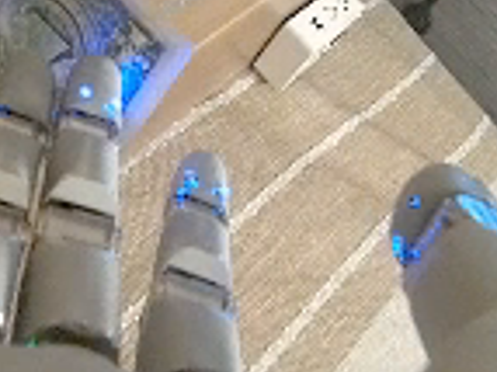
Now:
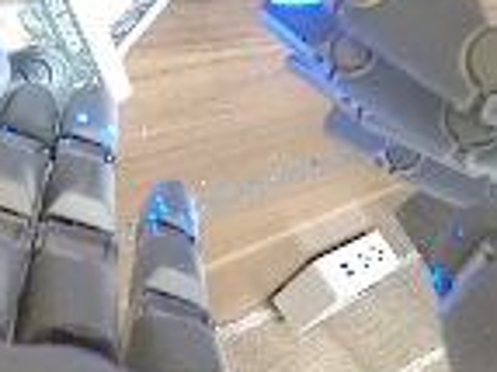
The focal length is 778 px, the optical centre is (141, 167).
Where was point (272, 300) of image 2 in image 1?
[254, 65]
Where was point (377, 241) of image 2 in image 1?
out of view
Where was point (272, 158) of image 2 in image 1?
out of view
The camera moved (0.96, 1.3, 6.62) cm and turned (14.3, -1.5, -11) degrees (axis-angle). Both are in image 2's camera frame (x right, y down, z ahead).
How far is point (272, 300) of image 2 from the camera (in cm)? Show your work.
Match in image 1: (254, 65)
Lens distortion: small, but non-square pixels can throw off triangulation
Estimated depth: about 77.4 cm
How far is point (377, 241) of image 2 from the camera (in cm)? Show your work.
Match in image 1: out of view, so can't triangulate
Estimated depth: about 80.9 cm
